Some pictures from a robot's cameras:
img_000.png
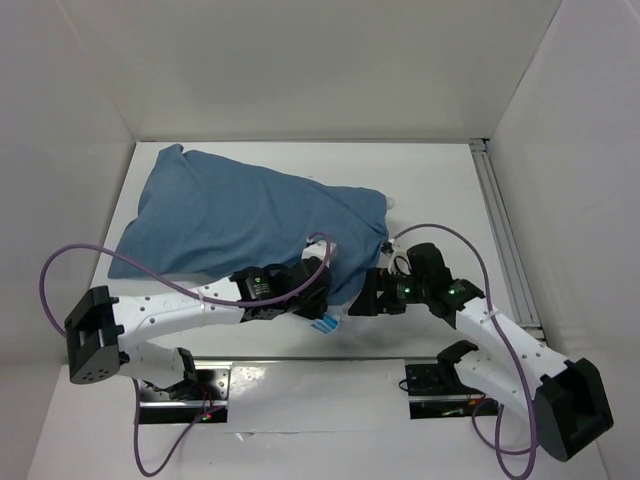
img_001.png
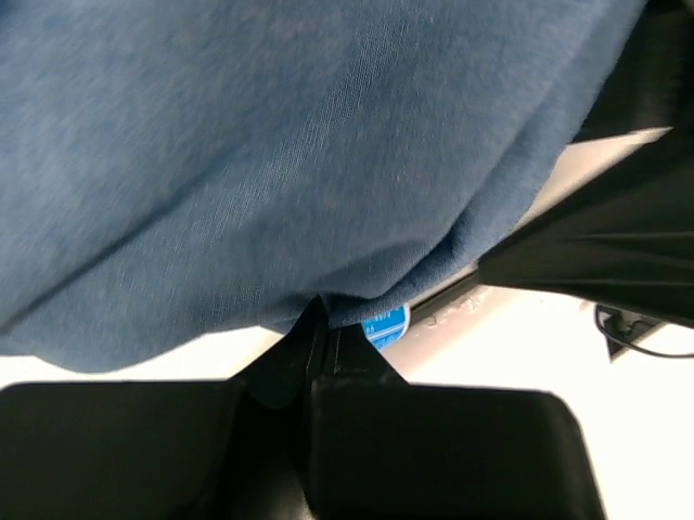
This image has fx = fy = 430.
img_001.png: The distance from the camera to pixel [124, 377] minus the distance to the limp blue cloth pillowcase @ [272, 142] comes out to 5.9 inches.
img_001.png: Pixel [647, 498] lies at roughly 16.3 inches from the camera.
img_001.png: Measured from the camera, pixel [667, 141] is 4.0 inches away.
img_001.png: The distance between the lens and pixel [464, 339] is 12.0 inches.
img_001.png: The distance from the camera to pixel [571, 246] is 5.2 inches.
